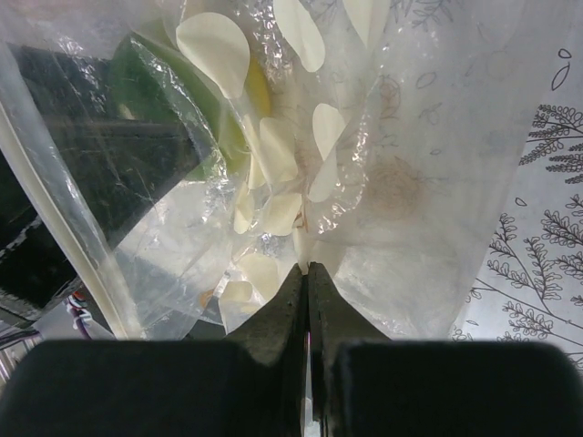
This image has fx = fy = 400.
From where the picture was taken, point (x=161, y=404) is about 3.1 centimeters away.
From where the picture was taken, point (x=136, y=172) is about 14.4 centimeters away.
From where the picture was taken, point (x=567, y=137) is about 12.3 centimeters away.
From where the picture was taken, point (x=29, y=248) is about 13.0 centimeters away.
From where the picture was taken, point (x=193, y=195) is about 21.0 centimeters away.
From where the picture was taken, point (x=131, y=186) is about 14.5 centimeters away.
